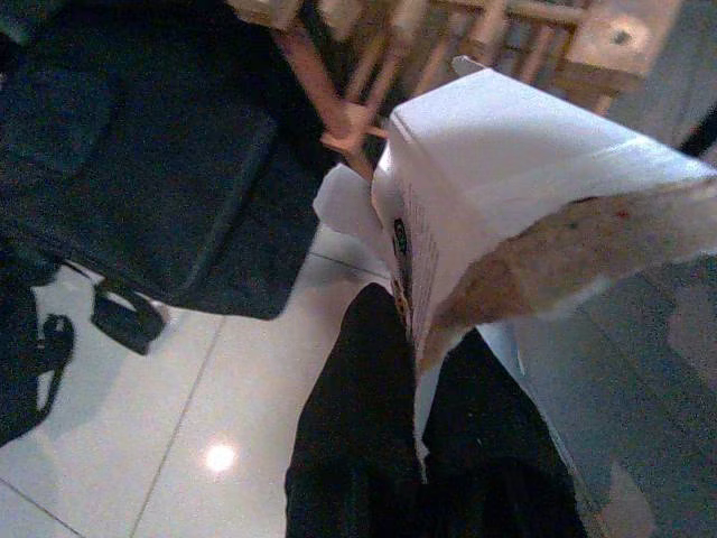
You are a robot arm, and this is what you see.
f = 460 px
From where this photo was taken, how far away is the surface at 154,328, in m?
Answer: 0.72 metres
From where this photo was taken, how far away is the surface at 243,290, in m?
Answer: 0.60 metres
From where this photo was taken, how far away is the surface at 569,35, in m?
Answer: 0.24 metres
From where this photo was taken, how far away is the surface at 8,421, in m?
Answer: 0.71 metres
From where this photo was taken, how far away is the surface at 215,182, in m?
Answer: 0.50 metres
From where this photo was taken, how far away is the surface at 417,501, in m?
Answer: 0.06 metres
